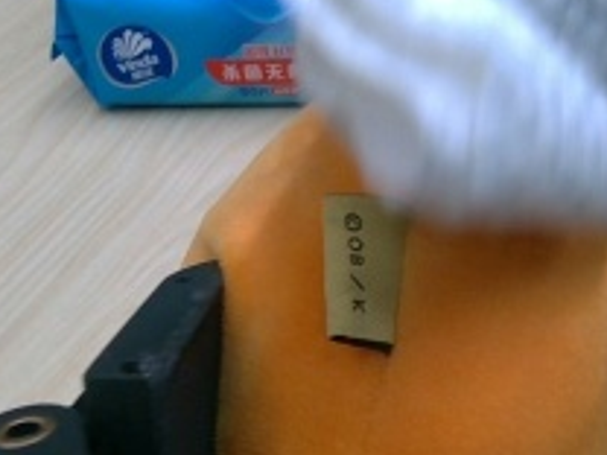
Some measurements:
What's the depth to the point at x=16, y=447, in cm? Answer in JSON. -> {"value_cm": 6.4}
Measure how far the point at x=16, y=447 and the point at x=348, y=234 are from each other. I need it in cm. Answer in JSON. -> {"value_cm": 4.3}
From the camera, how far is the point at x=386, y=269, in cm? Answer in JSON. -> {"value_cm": 8.0}
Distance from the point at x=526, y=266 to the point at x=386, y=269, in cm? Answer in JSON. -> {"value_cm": 1.7}
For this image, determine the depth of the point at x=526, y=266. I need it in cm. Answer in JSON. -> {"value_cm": 7.5}
